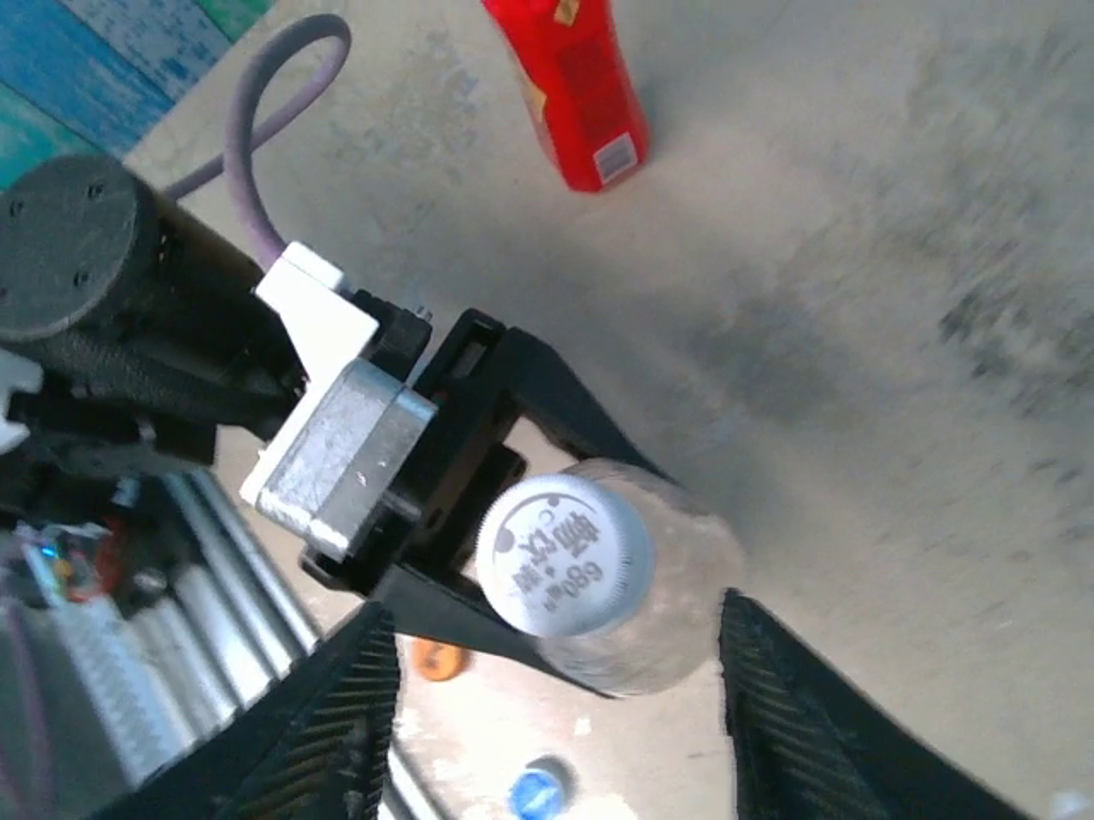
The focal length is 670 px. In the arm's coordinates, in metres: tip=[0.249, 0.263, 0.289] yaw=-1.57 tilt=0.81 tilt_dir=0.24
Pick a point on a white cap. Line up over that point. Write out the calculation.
White cap: at (564, 559)
Where the gripper would land: (593, 629)
Error right in the image ≈ -0.005 m
Error up in the image ≈ 0.012 m
Image right, in the arm's axes = (cos(yaw), sin(yaw)) = (cos(-1.57), sin(-1.57)) = (0.001, -1.000)
Image up, in the arm's axes = (-sin(yaw), cos(yaw)) = (1.000, 0.001)
Move = error right * image right + error up * image up = -0.005 * (0.001, -1.000) + 0.012 * (1.000, 0.001) = (0.012, 0.005) m
Target = tip + move = (0.249, 0.263) + (0.012, 0.005) = (0.261, 0.268) m
Distance to move = sqrt(0.012^2 + 0.005^2) = 0.013 m
Lined up already (within 0.02 m)? 0.013 < 0.02, so yes
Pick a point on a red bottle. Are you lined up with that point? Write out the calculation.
Red bottle: at (578, 93)
Where the gripper would land: (593, 629)
Error right in the image ≈ -0.035 m
Error up in the image ≈ 0.266 m
Image right, in the arm's axes = (cos(yaw), sin(yaw)) = (cos(-1.57), sin(-1.57)) = (0.001, -1.000)
Image up, in the arm's axes = (-sin(yaw), cos(yaw)) = (1.000, 0.001)
Move = error right * image right + error up * image up = -0.035 * (0.001, -1.000) + 0.266 * (1.000, 0.001) = (0.266, 0.035) m
Target = tip + move = (0.249, 0.263) + (0.266, 0.035) = (0.515, 0.298) m
Distance to move = sqrt(0.266^2 + 0.035^2) = 0.268 m
Lined up (within 0.02 m)? 0.268 >= 0.02, so no
